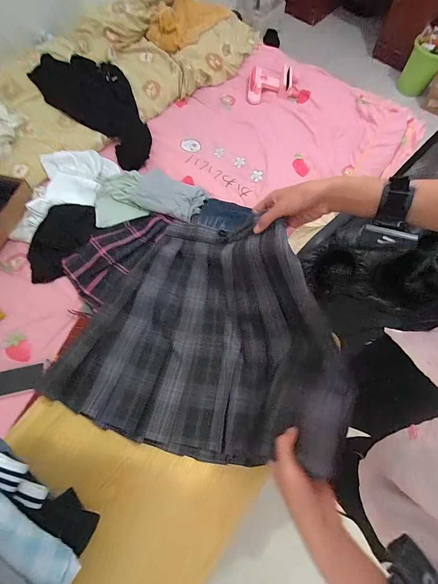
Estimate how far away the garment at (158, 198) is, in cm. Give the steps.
Endpoints: (95, 205), (208, 195)
True span ≈ 39.6 cm
Apparent span = √((208 - 95)² + (205 - 195)²) = 113 px
Focal length ≈ 290 px
Depth = focal length × true span / apparent span = 290 × 39.6 / 113 = 101.6 cm
